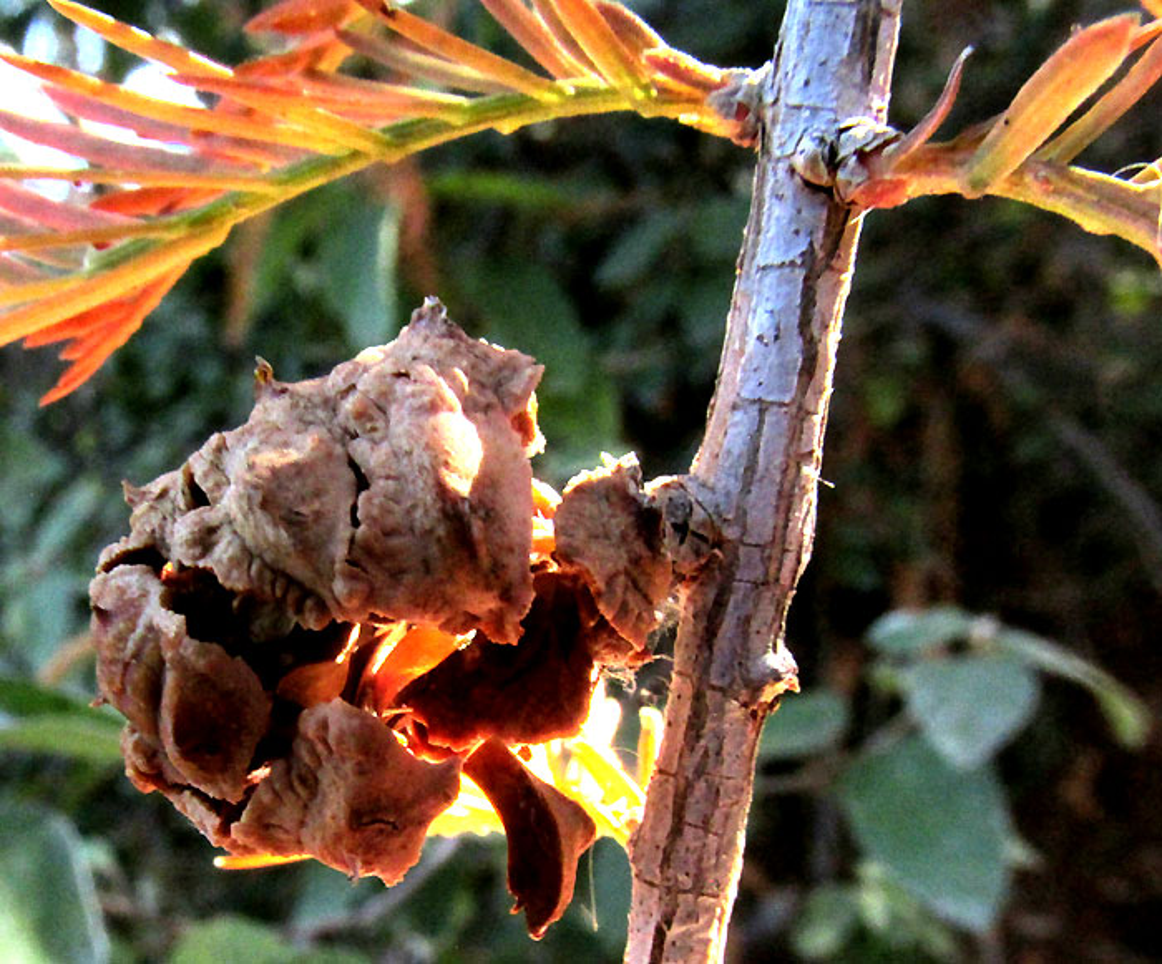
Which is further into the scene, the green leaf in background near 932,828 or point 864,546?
Point 864,546 sits farther back.
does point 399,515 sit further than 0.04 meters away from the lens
Yes
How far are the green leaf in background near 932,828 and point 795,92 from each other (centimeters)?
Somewhere around 15.1 centimeters.
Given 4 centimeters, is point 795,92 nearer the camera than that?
No
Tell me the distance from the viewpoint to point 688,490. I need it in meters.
I'd say 0.083 meters.
